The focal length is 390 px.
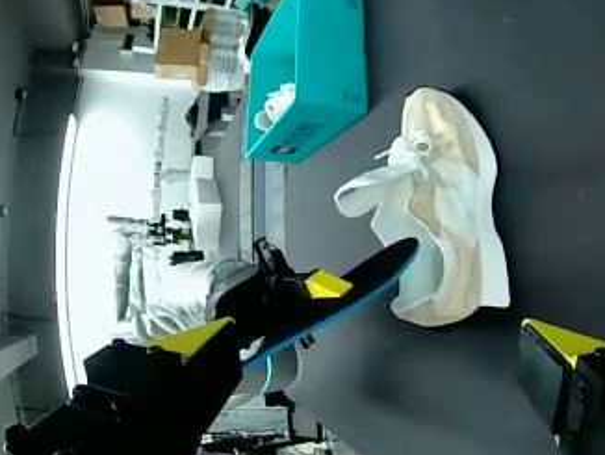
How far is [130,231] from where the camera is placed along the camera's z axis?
1766 millimetres

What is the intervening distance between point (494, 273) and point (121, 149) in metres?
5.01

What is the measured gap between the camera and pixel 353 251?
712 mm

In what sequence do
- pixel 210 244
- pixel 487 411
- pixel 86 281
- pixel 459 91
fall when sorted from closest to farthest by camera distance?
pixel 487 411, pixel 459 91, pixel 210 244, pixel 86 281

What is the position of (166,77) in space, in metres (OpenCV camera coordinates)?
(-1.148, -1.160, 2.858)

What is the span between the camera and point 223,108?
138.58 inches

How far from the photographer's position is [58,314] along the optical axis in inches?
164.74

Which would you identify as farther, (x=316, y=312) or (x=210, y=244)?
(x=210, y=244)

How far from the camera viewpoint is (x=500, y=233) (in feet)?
1.27

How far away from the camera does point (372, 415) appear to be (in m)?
0.65

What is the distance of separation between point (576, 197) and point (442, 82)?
25.7cm

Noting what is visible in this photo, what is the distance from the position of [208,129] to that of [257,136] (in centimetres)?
320.9

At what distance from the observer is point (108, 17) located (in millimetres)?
4098

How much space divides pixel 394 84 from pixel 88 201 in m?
4.82

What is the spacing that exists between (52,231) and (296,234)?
4499 millimetres

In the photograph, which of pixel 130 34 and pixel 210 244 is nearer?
pixel 210 244

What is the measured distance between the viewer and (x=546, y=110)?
320 mm

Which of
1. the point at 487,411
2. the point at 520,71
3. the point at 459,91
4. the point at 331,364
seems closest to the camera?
the point at 520,71

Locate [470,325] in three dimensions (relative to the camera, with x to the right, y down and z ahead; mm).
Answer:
(198, 124, 431)

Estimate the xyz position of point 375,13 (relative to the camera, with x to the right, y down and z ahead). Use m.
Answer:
(0.123, -0.393, 0.633)

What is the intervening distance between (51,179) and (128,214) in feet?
3.90

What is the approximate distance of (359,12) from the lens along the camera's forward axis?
2.219 ft

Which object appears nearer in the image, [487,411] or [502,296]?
[502,296]
